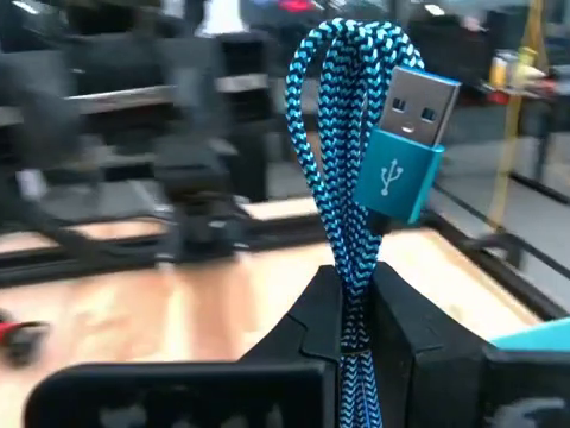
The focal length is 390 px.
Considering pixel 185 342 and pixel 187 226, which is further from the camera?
pixel 187 226

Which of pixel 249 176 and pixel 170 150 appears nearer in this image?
pixel 170 150

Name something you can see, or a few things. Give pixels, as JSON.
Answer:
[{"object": "teal cable", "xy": [353, 176]}]

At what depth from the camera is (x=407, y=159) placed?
8.0 centimetres

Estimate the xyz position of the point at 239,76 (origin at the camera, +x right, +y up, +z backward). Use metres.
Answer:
(-0.027, 0.083, -0.234)

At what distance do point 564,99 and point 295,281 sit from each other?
2714mm

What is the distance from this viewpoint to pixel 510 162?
11.135 ft

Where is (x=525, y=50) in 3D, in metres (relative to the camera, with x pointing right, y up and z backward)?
(1.564, 1.063, -2.379)

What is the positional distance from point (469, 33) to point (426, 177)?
233.6 cm

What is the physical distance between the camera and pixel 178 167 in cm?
51.5

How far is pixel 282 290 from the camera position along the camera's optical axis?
48.8 cm

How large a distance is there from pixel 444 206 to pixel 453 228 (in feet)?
7.62

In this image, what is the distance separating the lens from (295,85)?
0.303ft

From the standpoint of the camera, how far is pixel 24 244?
2.043ft

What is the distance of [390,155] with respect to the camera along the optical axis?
0.08 meters

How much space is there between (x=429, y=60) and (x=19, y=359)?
212.5 centimetres

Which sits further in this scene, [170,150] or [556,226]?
[556,226]

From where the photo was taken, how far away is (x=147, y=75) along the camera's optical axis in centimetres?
21.4
